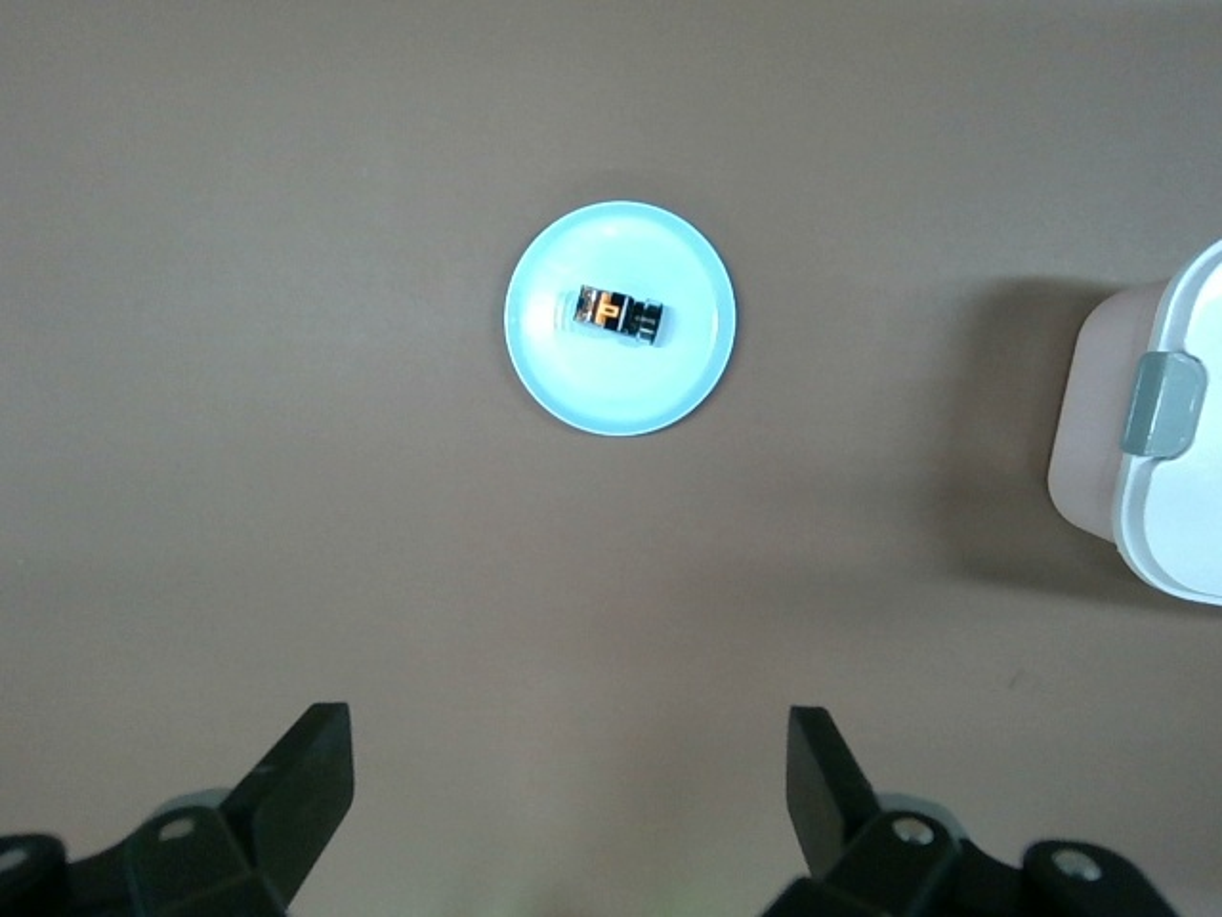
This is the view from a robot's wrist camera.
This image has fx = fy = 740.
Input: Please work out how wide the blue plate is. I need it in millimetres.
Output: 185 millimeters.
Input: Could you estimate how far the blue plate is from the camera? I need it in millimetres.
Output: 612 millimeters.
